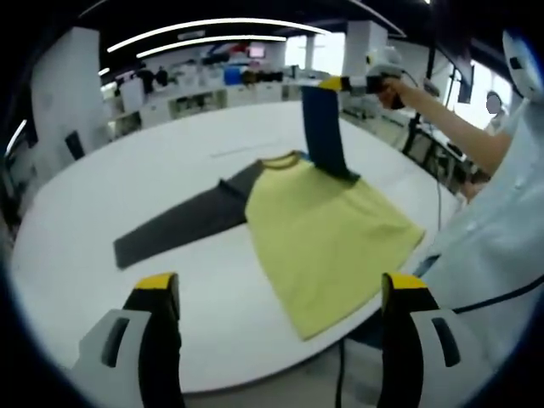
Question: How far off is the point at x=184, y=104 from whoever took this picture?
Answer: 3603 millimeters

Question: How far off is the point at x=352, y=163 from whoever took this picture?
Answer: 544 millimeters

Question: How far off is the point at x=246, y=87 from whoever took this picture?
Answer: 2031 millimeters

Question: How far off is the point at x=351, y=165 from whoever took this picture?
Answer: 534 millimeters

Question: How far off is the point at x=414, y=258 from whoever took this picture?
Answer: 285 millimeters

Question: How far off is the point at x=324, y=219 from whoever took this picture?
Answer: 362 millimeters

